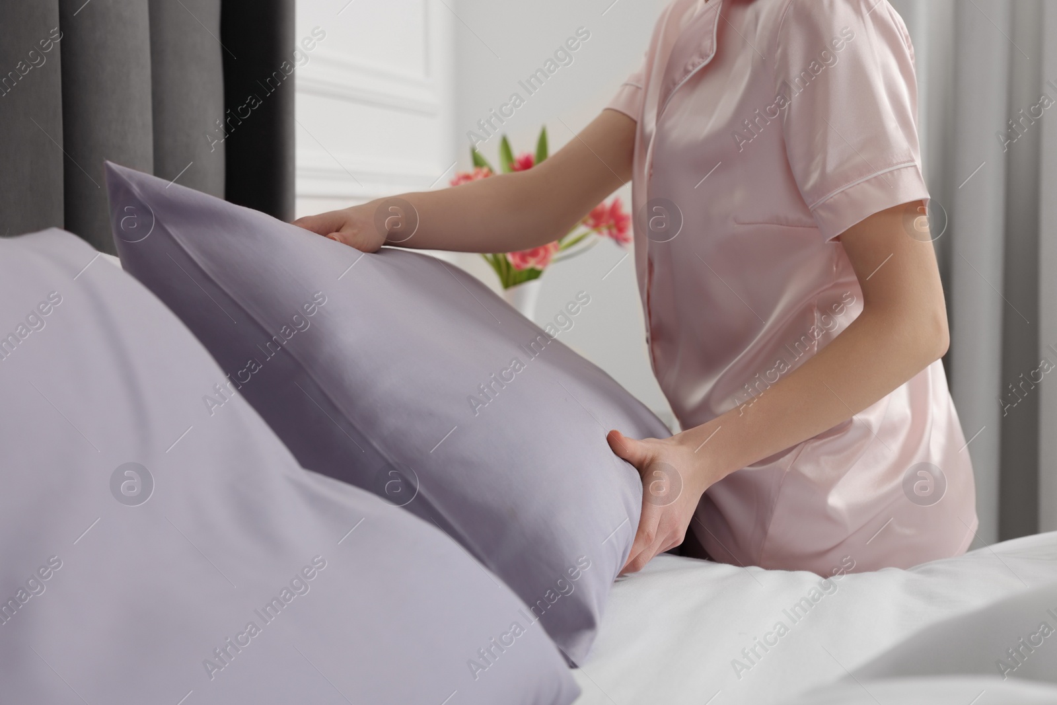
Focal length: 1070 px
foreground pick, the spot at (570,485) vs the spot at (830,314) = the spot at (570,485)
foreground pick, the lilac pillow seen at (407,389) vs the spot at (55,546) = the spot at (55,546)
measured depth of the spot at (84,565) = 702 mm
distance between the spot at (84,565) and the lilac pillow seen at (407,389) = 355 mm
